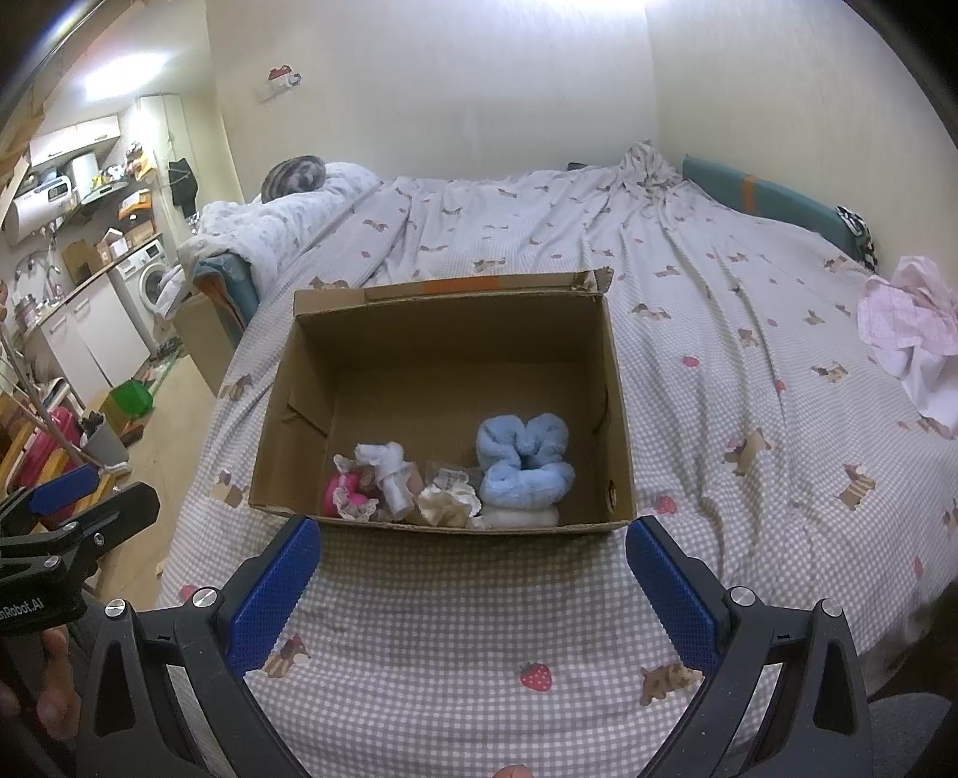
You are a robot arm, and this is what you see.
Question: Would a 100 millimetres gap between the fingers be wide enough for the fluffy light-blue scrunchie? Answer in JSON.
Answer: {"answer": true}

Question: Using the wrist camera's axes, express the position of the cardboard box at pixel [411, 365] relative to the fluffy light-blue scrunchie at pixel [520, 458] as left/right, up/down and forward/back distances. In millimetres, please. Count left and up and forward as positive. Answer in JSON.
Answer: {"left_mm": 109, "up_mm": 90, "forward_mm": 80}

